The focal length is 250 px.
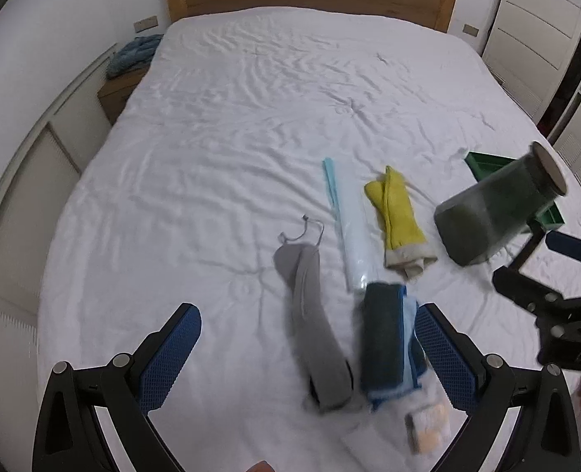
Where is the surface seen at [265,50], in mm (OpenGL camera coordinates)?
(-99, 667, -737)

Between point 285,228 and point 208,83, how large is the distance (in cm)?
53.9

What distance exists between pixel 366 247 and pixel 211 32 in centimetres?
106.5

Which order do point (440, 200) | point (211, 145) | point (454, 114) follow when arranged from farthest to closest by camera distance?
point (454, 114) > point (211, 145) > point (440, 200)

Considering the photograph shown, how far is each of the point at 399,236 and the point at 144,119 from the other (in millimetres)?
638

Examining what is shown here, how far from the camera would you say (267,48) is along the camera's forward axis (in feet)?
2.443

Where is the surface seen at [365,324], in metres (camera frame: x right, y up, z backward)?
(0.090, -0.108, -0.286)

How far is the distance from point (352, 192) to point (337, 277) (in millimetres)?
149

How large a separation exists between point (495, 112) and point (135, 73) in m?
1.736

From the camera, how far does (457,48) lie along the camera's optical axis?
82.2 centimetres

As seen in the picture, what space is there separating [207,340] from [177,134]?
1.393 ft

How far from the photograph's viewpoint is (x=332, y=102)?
0.546 metres

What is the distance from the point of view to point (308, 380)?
0.855ft

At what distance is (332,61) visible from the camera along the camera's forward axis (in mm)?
698

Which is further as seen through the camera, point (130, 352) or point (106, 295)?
point (106, 295)

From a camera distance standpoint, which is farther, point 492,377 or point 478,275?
point 478,275

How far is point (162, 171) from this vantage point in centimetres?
42.0

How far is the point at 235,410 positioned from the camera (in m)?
0.238

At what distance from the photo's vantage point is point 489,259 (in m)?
0.336

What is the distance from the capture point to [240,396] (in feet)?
0.810

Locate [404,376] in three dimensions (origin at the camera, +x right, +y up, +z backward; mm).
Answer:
(124, -157, -232)

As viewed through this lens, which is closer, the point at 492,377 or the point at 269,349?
the point at 492,377

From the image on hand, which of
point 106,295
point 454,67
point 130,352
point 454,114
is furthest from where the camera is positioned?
point 454,67
